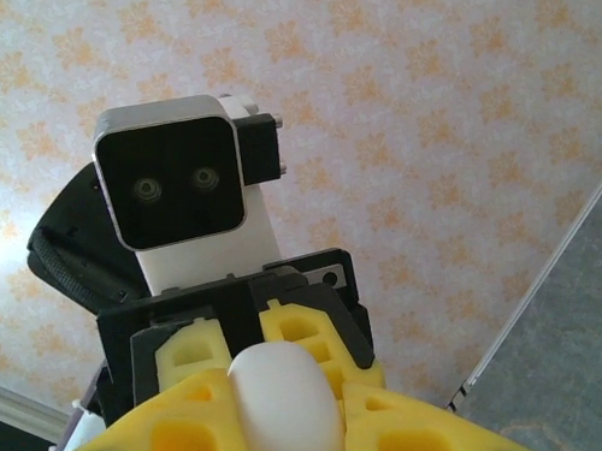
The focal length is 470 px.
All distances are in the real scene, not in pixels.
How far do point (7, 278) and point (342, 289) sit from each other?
71.1cm

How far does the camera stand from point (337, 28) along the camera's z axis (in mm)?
642

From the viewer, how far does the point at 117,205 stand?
0.476ft

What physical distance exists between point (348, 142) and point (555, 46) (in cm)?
32.0

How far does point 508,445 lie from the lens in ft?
0.216

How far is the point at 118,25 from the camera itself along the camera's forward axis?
634 mm

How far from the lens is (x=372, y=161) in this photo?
0.687 metres

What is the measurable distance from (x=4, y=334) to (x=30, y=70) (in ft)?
1.351

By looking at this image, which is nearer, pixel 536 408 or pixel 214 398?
pixel 214 398

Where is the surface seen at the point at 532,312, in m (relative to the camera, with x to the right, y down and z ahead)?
(0.313, 0.117, 0.631)

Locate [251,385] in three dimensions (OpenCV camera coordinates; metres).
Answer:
(-0.008, 0.027, 0.079)

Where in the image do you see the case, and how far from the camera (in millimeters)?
(288, 422), 72 millimeters

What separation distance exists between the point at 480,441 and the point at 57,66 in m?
0.727

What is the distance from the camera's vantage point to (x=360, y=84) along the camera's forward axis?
66.1cm

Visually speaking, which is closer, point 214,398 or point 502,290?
point 214,398

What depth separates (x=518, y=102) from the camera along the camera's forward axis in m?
0.672

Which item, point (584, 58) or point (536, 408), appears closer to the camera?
point (536, 408)

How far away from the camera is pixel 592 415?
0.473 m
